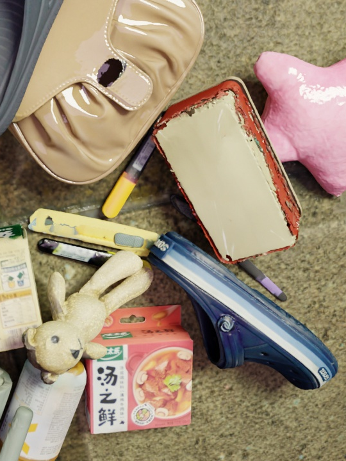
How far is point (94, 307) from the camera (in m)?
0.54
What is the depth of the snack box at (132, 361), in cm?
64.2
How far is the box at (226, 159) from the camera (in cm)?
56.9
